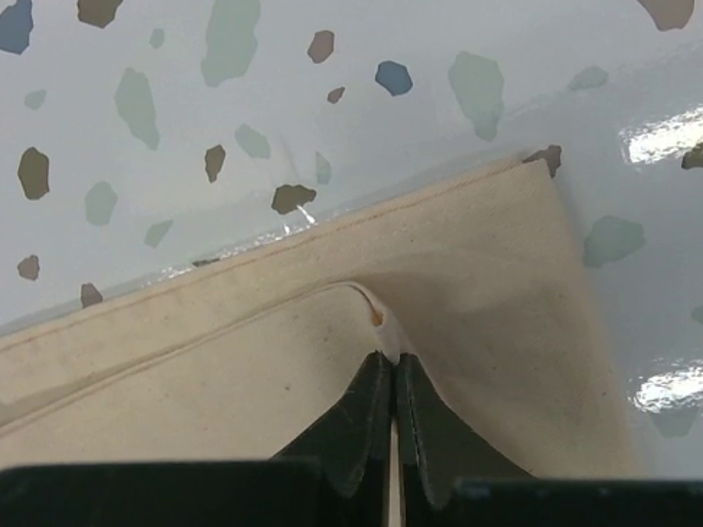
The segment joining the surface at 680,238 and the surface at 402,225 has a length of 68 millimetres.
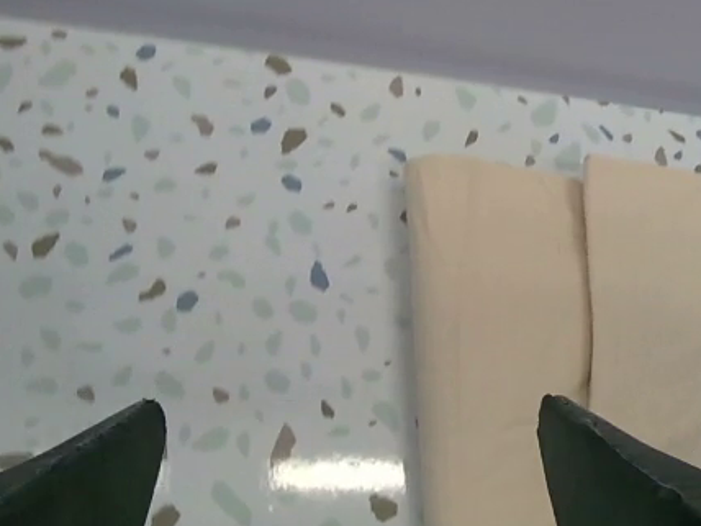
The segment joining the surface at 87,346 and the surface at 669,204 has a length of 423 millimetres.
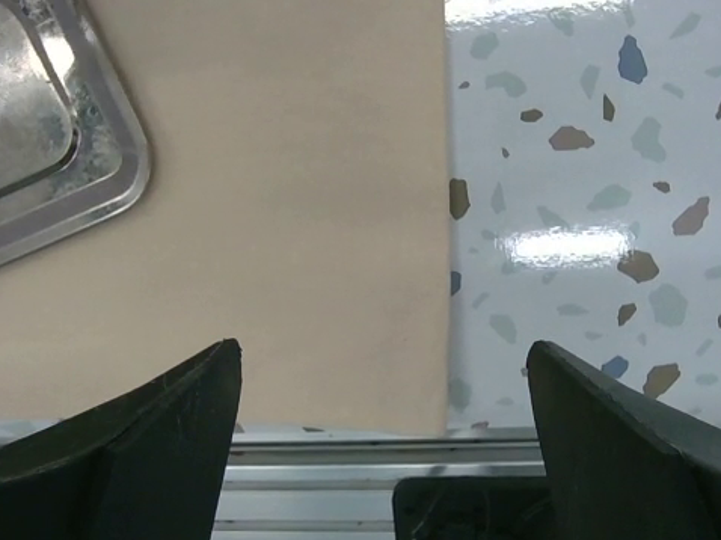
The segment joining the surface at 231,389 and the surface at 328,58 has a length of 200 millimetres.
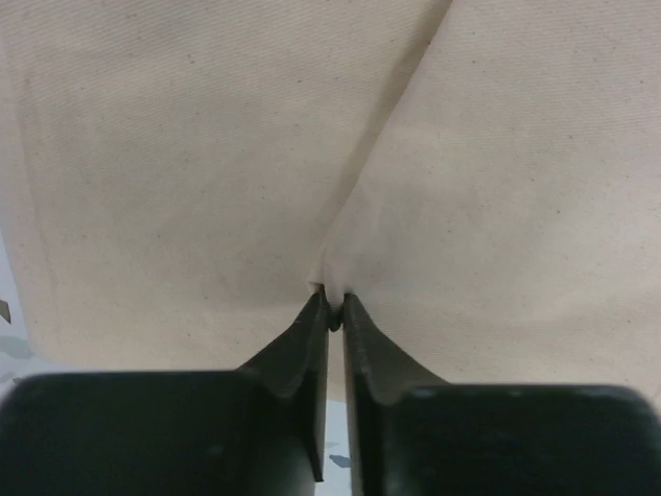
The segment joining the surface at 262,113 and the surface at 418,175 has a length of 50 millimetres.
